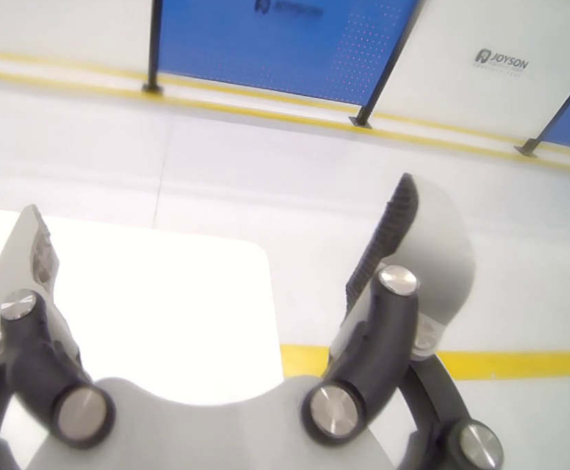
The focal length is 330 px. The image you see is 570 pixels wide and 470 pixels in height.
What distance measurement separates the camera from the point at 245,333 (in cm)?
41.1

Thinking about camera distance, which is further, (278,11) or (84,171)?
(278,11)

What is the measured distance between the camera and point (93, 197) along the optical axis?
1.228m

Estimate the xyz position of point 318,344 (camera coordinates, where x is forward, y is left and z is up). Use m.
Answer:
(1.173, -0.104, -0.352)

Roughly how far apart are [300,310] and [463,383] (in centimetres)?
57.0

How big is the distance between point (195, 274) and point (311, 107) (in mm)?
2021

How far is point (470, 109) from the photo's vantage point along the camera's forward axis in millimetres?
2505

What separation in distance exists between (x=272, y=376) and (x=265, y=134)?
1.646 m

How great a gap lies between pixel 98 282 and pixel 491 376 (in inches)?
53.78

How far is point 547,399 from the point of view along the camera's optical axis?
4.313ft

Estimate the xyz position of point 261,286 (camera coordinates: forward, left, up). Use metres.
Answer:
(0.462, 0.033, -0.068)

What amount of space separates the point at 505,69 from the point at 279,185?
1.856 m

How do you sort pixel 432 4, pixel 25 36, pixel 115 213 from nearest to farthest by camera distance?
pixel 115 213 < pixel 25 36 < pixel 432 4

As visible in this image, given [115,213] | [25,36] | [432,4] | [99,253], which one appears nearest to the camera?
[99,253]

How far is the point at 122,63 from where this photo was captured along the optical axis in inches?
69.52

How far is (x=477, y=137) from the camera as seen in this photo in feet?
8.759

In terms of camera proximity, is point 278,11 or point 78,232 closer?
point 78,232

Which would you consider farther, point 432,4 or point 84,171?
point 432,4

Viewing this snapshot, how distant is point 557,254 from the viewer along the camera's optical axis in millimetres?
1910

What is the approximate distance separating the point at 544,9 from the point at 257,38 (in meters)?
1.766

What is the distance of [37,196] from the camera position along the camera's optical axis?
114.4cm

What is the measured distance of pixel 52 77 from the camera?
1.638 metres

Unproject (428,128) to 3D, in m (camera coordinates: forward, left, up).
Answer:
(2.511, -1.026, 0.766)
